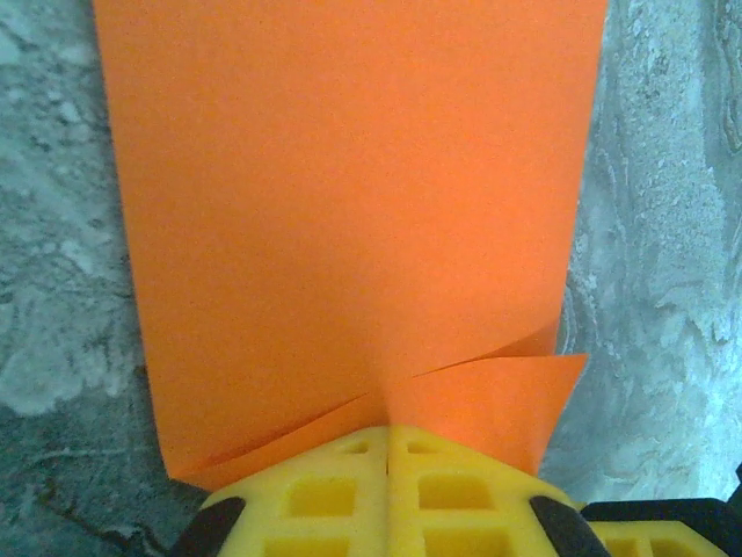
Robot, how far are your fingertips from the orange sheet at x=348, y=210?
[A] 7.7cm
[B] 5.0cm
[B] 5.0cm
